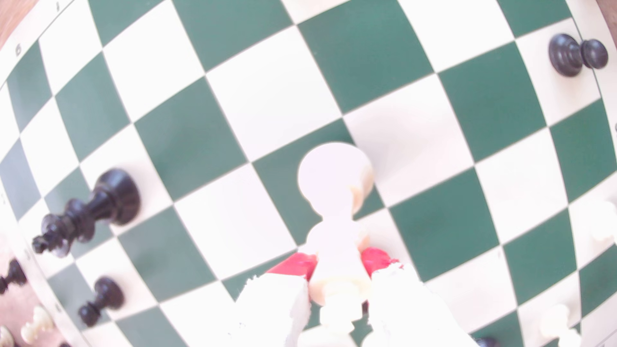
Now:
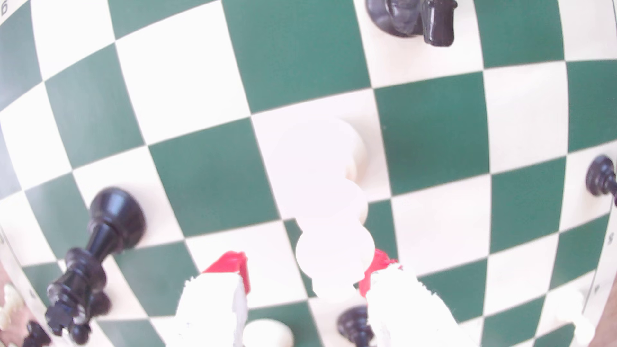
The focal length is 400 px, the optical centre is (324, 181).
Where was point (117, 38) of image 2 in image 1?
[103, 45]
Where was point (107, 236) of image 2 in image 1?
[104, 202]
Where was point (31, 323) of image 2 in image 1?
[62, 346]
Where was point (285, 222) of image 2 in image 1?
[252, 164]
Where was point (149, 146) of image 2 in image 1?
[135, 123]
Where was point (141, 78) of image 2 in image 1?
[123, 71]
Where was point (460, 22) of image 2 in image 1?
out of view
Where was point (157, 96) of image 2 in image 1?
[135, 82]
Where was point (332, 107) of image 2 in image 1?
[264, 51]
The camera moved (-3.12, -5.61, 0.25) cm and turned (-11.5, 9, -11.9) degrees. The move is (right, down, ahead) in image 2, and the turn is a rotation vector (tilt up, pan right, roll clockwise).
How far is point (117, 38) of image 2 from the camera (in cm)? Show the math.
In image 1: (103, 45)
Lens distortion: too large to triangulate
Depth ≈ 10.2 cm
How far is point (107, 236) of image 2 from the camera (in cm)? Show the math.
In image 1: (104, 202)
Lens distortion: too large to triangulate
Depth ≈ 11.4 cm
